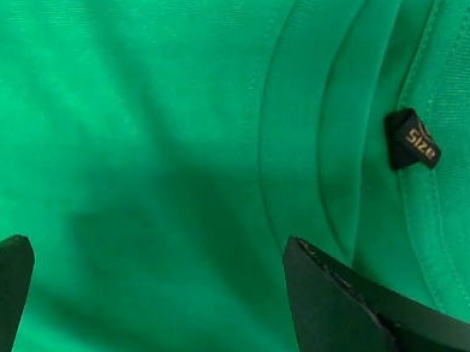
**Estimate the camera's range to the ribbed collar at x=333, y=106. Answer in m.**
about 0.141 m

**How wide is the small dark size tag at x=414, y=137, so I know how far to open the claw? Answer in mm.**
about 13 mm

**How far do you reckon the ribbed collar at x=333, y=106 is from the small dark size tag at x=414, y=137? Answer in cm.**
about 2.5 cm

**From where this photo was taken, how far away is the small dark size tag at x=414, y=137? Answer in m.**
about 0.138 m

